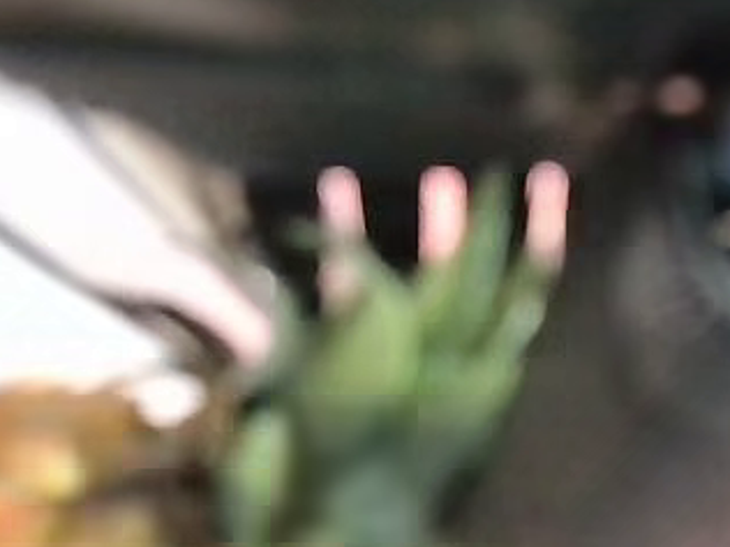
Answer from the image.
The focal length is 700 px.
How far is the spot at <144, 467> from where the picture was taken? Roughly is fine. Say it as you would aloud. Ninety-three millimetres.
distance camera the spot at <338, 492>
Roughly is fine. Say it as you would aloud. Eighty-eight millimetres.
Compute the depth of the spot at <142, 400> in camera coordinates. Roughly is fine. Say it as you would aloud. One hundred millimetres.
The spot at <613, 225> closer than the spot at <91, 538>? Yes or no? Yes.
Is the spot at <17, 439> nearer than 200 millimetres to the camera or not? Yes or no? Yes.
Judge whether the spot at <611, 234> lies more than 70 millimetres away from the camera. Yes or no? No.
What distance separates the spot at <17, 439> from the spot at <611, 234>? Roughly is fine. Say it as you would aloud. Eighty millimetres.
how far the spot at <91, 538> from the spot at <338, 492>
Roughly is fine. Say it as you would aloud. Thirty millimetres.
